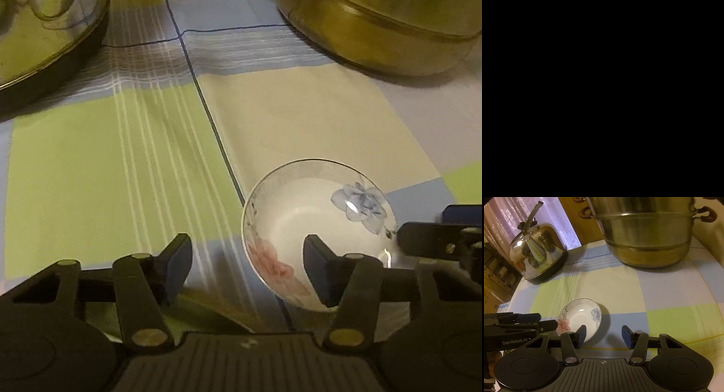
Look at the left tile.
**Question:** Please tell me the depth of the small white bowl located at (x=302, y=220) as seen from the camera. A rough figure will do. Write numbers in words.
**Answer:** two hundred twenty-five millimetres

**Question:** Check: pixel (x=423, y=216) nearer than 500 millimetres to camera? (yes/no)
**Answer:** yes

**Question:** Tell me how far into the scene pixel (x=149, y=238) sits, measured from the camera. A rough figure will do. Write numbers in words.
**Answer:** two hundred thirteen millimetres

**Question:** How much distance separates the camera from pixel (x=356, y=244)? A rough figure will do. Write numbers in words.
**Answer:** two hundred fourteen millimetres

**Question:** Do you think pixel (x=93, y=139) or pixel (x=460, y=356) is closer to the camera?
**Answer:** pixel (x=460, y=356)

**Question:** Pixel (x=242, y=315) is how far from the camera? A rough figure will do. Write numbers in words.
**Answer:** one hundred ninety-four millimetres

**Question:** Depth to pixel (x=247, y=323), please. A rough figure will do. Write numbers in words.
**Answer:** one hundred ninety-one millimetres

